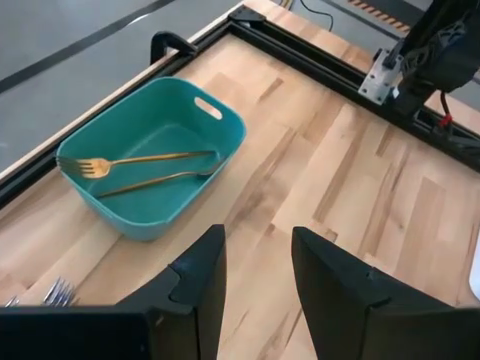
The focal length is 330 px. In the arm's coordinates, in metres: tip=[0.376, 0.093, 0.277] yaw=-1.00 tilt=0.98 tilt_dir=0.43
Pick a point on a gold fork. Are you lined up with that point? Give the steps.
Gold fork: pixel (93, 168)
Going straight down, the gripper lands at: (186, 356)
Gap right in the picture: about -0.125 m
Gap up in the picture: about 0.181 m
Picture right, in the arm's axes = (cos(yaw), sin(yaw)) = (cos(-1.00), sin(-1.00)) = (0.540, -0.841)
Picture up, in the arm's axes = (-sin(yaw), cos(yaw)) = (0.841, 0.540)
Move = gap right * picture right + gap up * picture up = -0.125 * (0.540, -0.841) + 0.181 * (0.841, 0.540) = (0.085, 0.203) m
Target = tip + move = (0.376, 0.093) + (0.085, 0.203) = (0.461, 0.296) m
Distance to move = sqrt(0.085^2 + 0.203^2) = 0.220 m
Lined up (within 0.02 m)? 0.220 >= 0.02, so no
